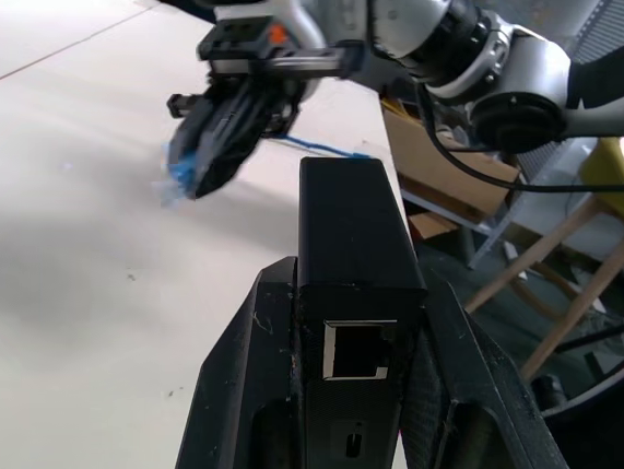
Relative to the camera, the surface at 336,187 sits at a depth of 4 in.
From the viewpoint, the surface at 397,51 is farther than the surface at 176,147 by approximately 3 in.
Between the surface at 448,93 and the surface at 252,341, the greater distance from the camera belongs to the surface at 448,93.
